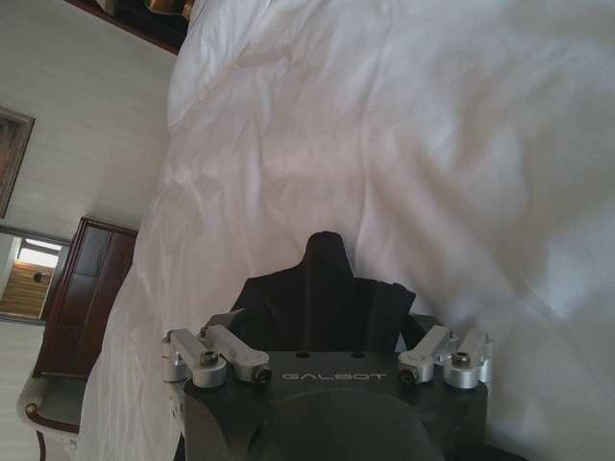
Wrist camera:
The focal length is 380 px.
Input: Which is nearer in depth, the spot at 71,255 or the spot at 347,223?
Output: Pretty sure it's the spot at 347,223.
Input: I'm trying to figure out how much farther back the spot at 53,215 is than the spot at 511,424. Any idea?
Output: By about 2.77 meters.
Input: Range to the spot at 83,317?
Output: Looks like 2.66 meters.
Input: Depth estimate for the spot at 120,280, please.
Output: Somewhere near 2.76 meters.
